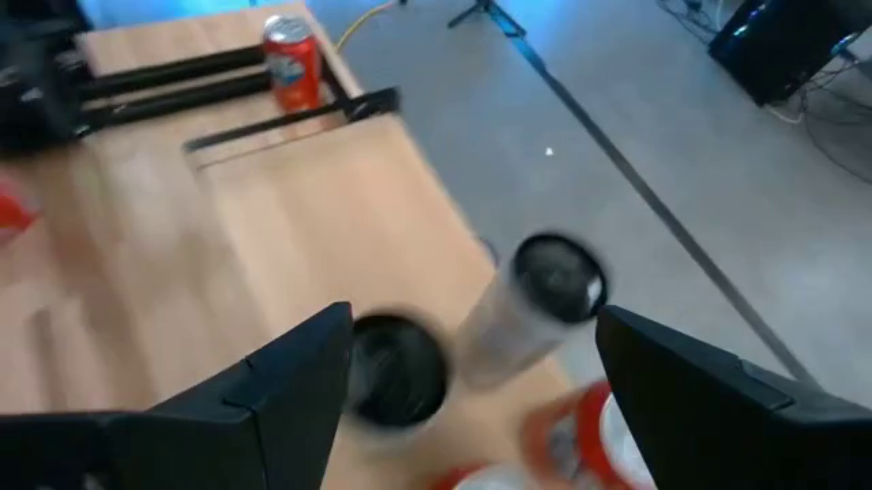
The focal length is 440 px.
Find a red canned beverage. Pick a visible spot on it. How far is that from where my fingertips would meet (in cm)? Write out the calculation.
Where the fingertips would meet: pixel (487, 319), depth ≈ 10.9 cm
Red canned beverage: pixel (289, 38), depth ≈ 52.6 cm
Forward = object depth − fingertip depth = 52.6 − 10.9 = 41.7 cm
Right of the fingertips ≈ -19.7 cm
Down from the fingertips ≈ -26.6 cm
Total distance = √(forward² + right² + down²) = √(41.7² + (-19.7)² + (-26.6)²) = 53.2 cm
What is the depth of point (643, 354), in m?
0.09
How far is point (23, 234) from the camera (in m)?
0.48
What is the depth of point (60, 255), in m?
0.48
